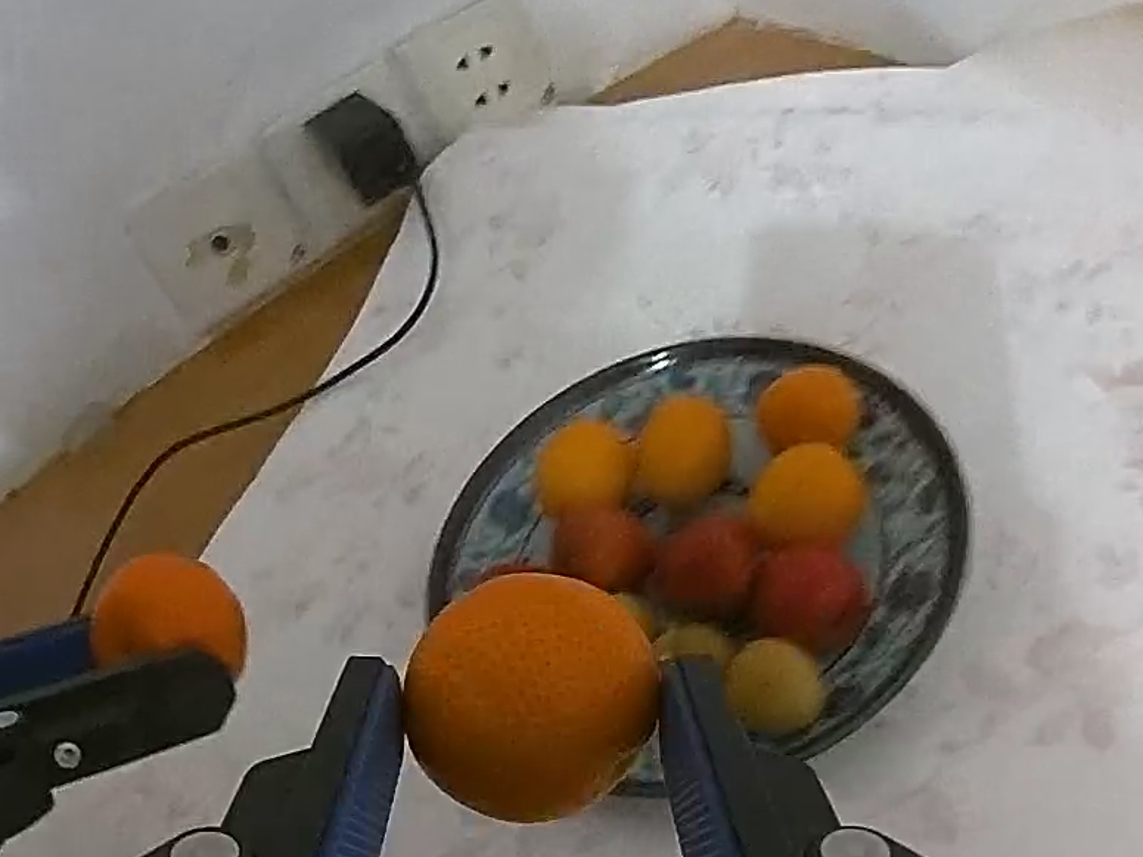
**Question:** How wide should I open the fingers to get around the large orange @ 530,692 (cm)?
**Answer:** 3.2 centimeters

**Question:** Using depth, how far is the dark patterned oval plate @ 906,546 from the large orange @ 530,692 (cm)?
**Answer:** 18.6 centimeters

